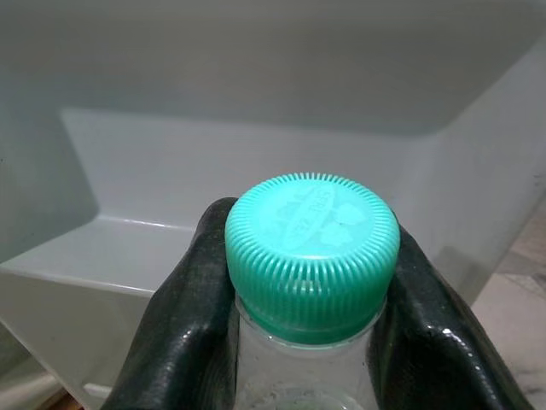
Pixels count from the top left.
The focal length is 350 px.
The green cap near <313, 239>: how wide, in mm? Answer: 30
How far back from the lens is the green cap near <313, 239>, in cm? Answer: 6
